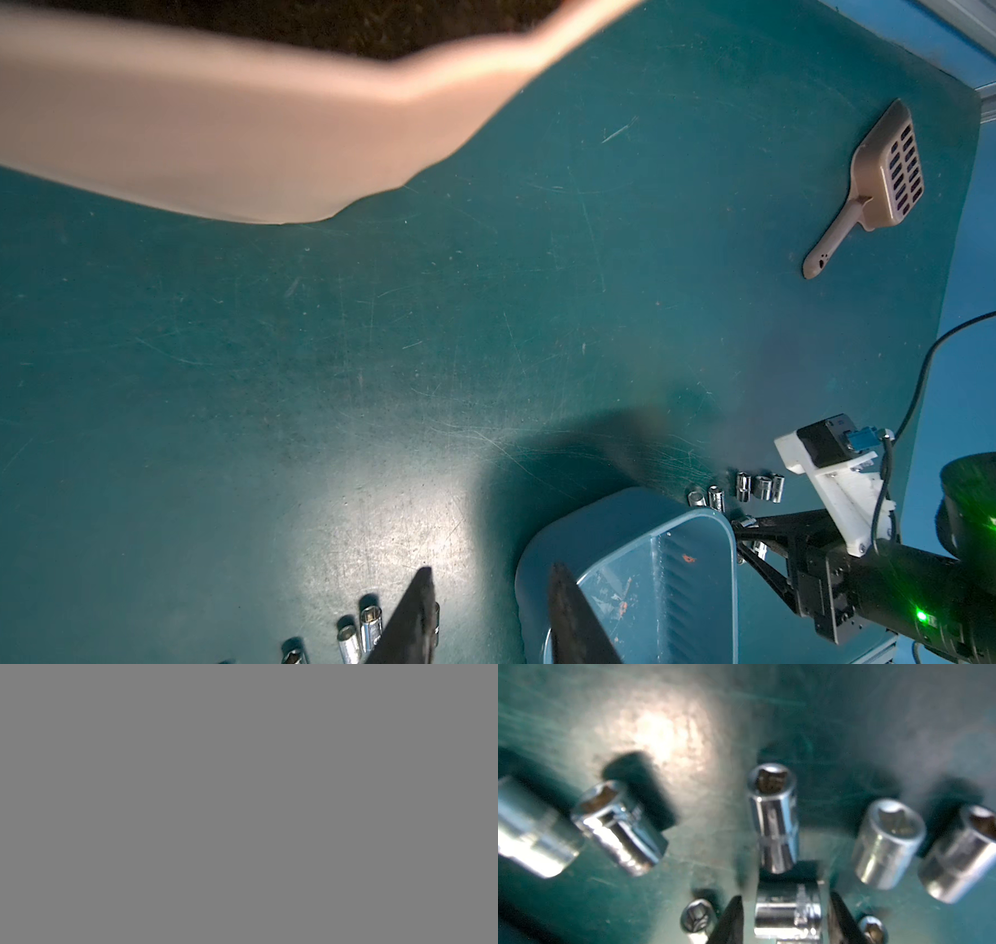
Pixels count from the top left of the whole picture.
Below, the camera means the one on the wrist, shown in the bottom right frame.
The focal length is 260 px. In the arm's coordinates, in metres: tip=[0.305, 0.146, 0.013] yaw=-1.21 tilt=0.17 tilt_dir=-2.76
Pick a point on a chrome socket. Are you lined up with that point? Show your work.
Chrome socket: pixel (787, 912)
Spot straight below the gripper: (780, 922)
Gap right in the image ≈ 0.002 m
Gap up in the image ≈ 0.015 m
Image right, in the arm's axes = (cos(yaw), sin(yaw)) = (cos(-1.21), sin(-1.21)) = (0.353, -0.936)
Image up, in the arm's axes = (-sin(yaw), cos(yaw)) = (0.936, 0.353)
Move = gap right × image right + gap up × image up = 0.002 × (0.353, -0.936) + 0.015 × (0.936, 0.353) = (0.015, 0.003) m
New position = tip + move = (0.305, 0.146) + (0.015, 0.003) = (0.320, 0.149) m
Distance to move = √(0.015² + 0.003²) = 0.015 m
Lined up (within 0.02 m)? 0.015 < 0.02, so yes
